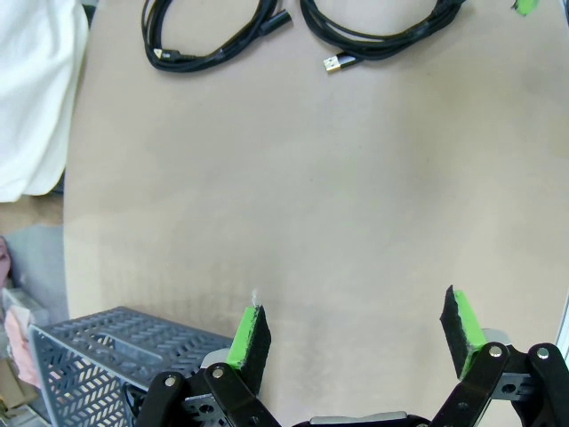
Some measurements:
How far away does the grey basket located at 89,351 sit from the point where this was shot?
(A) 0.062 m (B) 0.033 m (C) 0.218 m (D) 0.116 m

C

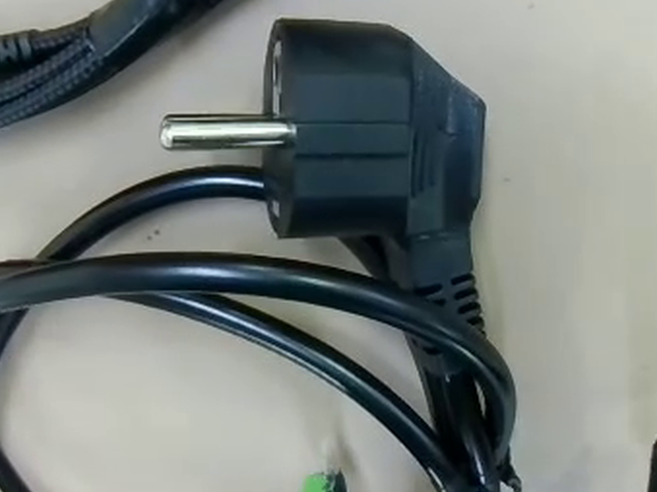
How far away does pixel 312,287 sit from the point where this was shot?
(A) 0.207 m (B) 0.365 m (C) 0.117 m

C

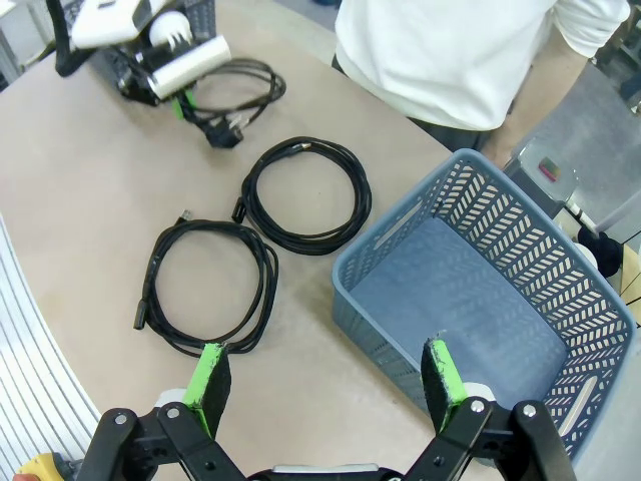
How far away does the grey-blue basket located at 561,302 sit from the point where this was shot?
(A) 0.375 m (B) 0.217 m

A

